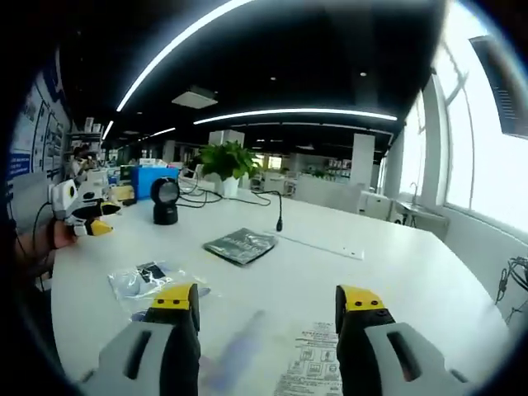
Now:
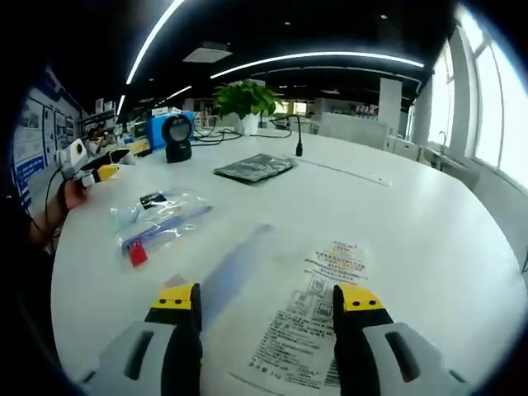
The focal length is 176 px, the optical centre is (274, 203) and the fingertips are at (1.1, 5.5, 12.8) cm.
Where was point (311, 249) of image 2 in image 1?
[299, 330]
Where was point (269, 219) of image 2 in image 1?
[261, 305]
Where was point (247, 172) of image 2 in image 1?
[234, 251]
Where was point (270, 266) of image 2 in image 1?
[268, 345]
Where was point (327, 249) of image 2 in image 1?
[311, 329]
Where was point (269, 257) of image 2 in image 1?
[266, 340]
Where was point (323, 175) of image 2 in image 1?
[302, 253]
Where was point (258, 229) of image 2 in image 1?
[254, 315]
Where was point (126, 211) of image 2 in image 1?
[125, 280]
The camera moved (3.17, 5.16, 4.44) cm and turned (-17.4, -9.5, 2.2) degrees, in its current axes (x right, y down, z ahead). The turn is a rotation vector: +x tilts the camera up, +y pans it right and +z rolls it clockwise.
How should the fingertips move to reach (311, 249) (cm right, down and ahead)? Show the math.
Same point in image 1: (299, 330)
Lens distortion: too large to triangulate
Depth by eye ≈ 16.1 cm
Right of the camera ≈ 3.5 cm
Down from the camera ≈ 4.4 cm
From the fingertips = (right, down, depth) - fingertips = (3.5, 4.4, 16.1) - (1.1, 5.5, 12.8) = (2.4, -1.1, 3.3) cm
If I closed now, would that point be between the fingertips? no
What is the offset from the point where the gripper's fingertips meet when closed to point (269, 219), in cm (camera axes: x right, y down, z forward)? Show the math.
Same point in image 1: (261, 305)
Lens distortion: noticeable, but triangulation still works here
Corrected for the turn = (261, 305) rotated by (17.4, 9.5, -2.2) degrees = (293, 243)
Shift in x = 293 - 269 = 24 px
Pixels from centre = 293 - 274 = 19 px
Depth = (focal length · move right - pixels from centre · move ahead) / shift = (176 · 3.17 - 19 · 4.44) / 24 = (557.92 - 84.36) / 24 = 473.56 / 24 = 19.7 cm
Right of the camera = (x - centre x) · depth / focal length = (269 - 274) · 19.7 / 176 = -0.6 cm
Down from the camera = (y - centre y) · depth / focal length = (219 - 203) · 19.7 / 176 = 1.8 cm
From the fingertips = (right, down, depth) - fingertips = (-0.6, 1.8, 19.7) - (1.1, 5.5, 12.8) = (-1.7, -3.7, 6.9) cm
If I closed now, would that point be between the fingertips? no
